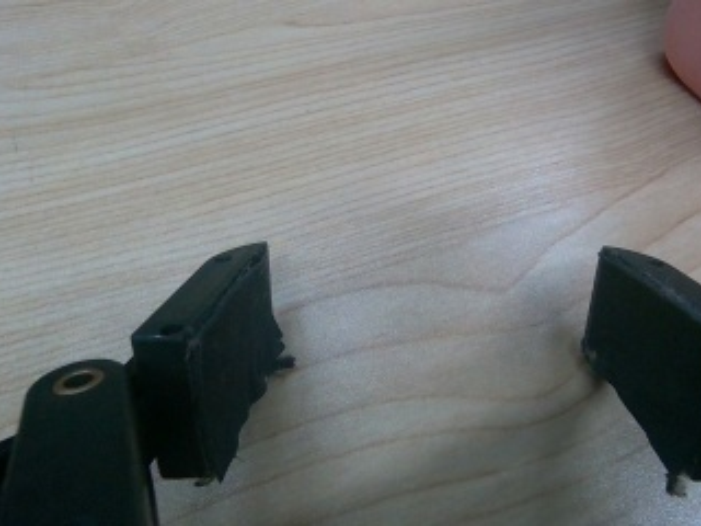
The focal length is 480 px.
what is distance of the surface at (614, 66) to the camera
Roughly 5.5 inches

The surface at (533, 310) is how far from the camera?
Roughly 4.1 inches

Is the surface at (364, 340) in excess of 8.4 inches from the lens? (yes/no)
No

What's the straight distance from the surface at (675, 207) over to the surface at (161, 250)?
Roughly 5.1 inches

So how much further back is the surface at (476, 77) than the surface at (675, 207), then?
Roughly 1.0 inches

